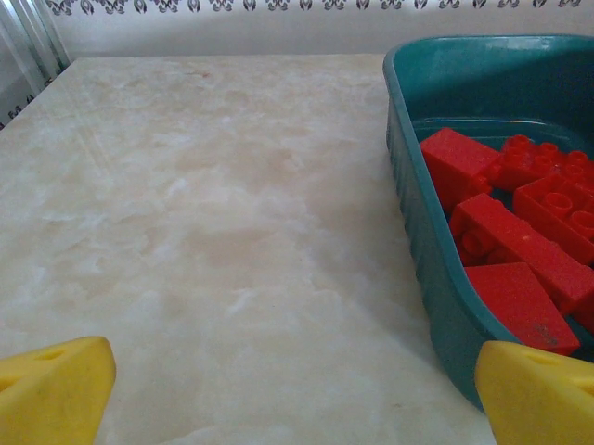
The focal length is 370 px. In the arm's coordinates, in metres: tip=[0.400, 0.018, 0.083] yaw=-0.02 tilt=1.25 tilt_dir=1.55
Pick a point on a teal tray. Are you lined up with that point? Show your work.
Teal tray: pixel (494, 88)
Where the gripper would land if lowered straight down: (293, 438)
Offset right in the picture ≈ 0.144 m
Offset up in the picture ≈ 0.215 m
Picture right, in the arm's axes = (cos(yaw), sin(yaw)) = (cos(-0.02), sin(-0.02)) = (1.000, -0.020)
Picture up, in the arm's axes = (-sin(yaw), cos(yaw)) = (0.020, 1.000)
Move = offset right * picture right + offset up * picture up = 0.144 * (1.000, -0.020) + 0.215 * (0.020, 1.000) = (0.148, 0.212) m
New position = tip + move = (0.400, 0.018) + (0.148, 0.212) = (0.548, 0.230) m
Length of the move = sqrt(0.148^2 + 0.212^2) = 0.259 m
Lined up (within 0.02 m)? 0.259 >= 0.02, so no
